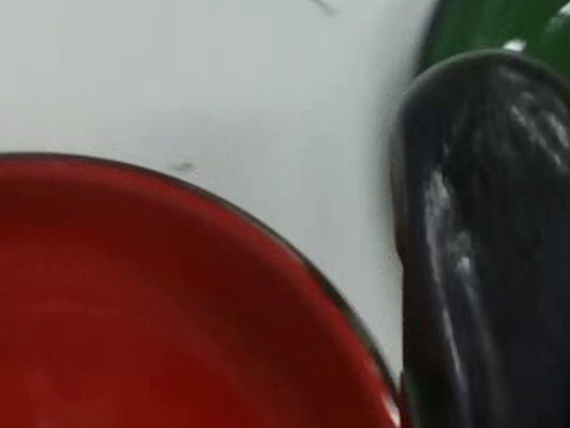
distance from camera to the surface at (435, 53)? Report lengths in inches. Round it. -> 15
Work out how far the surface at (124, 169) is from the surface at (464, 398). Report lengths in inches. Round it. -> 8
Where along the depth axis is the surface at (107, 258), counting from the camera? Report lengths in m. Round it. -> 0.36
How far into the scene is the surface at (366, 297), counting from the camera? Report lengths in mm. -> 362
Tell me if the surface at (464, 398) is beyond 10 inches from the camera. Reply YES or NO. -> NO
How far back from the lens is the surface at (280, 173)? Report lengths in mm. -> 383
